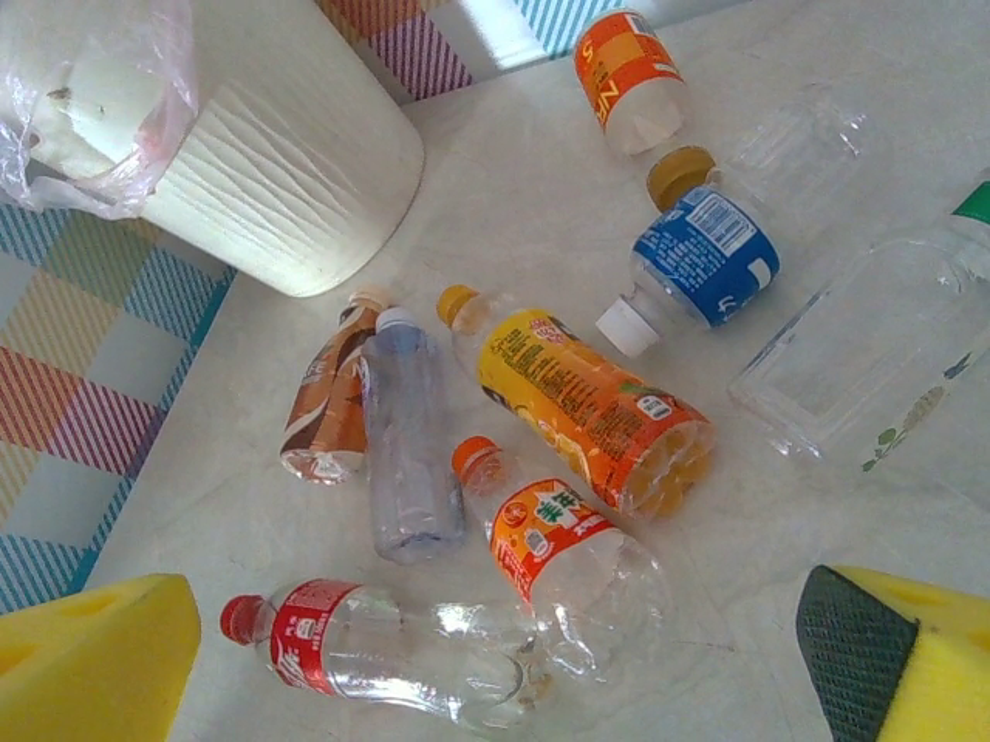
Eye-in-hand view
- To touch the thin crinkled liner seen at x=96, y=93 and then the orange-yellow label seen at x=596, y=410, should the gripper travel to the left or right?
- Right
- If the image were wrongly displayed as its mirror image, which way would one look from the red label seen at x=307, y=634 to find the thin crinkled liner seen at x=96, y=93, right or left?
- Right
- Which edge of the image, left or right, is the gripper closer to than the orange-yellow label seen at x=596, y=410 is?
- Left
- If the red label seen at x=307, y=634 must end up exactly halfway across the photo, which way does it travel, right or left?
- Right
